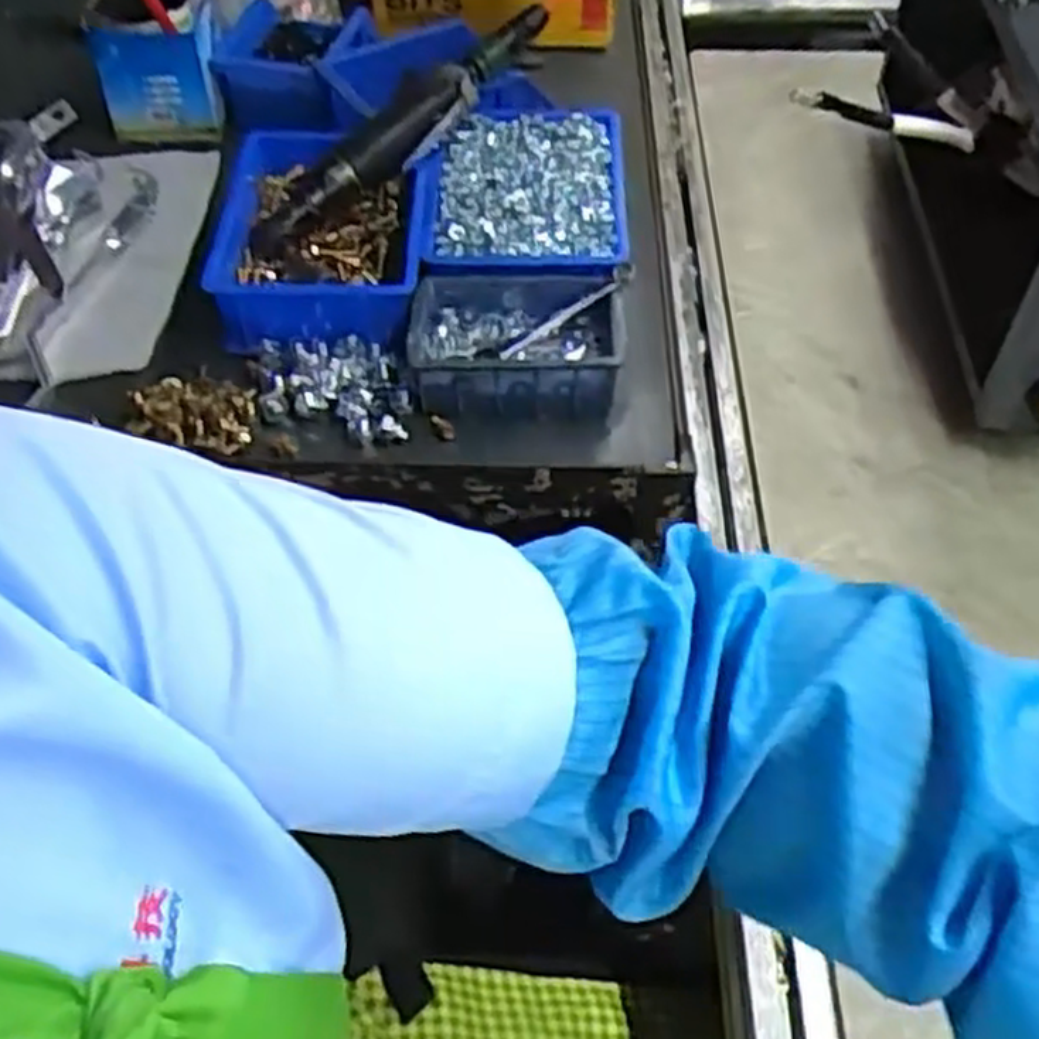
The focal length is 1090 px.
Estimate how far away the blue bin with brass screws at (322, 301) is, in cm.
83.0
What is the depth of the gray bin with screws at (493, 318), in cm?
77.1
